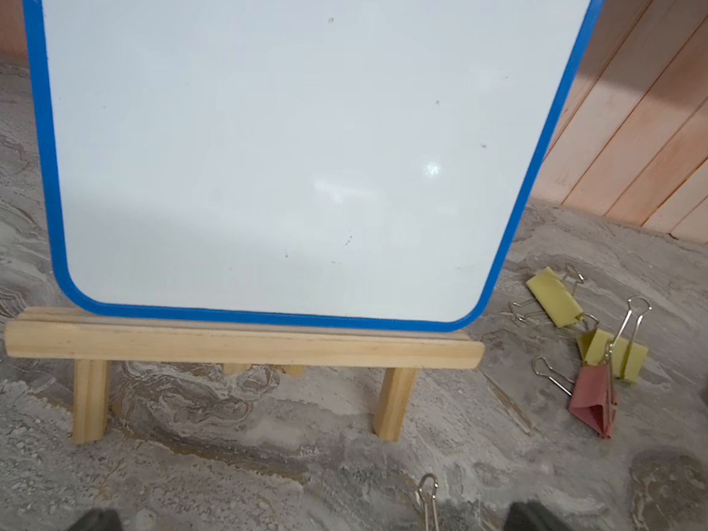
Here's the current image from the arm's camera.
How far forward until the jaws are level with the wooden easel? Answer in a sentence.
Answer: Looking down the gripper's axis, the fingertips are behind the wooden easel by 77 millimeters.
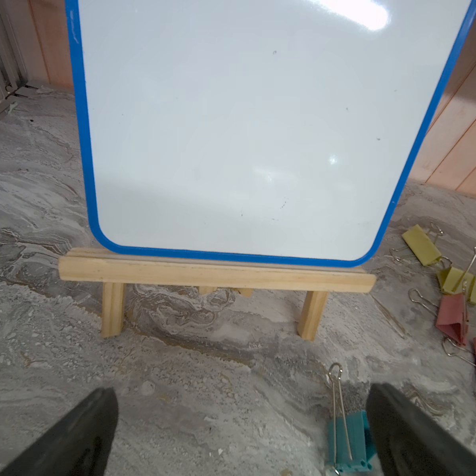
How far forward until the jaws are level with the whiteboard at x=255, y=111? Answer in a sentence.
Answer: Looking down the gripper's axis, the fingertips are behind the whiteboard at x=255, y=111 by 104 millimeters.
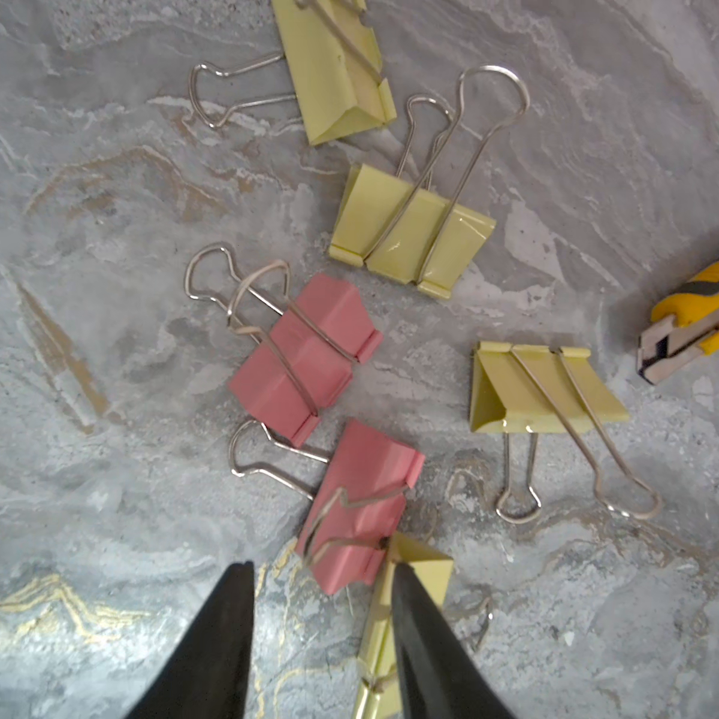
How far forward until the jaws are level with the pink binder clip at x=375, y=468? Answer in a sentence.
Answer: Looking down the gripper's axis, the fingertips are behind the pink binder clip at x=375, y=468 by 46 millimeters.
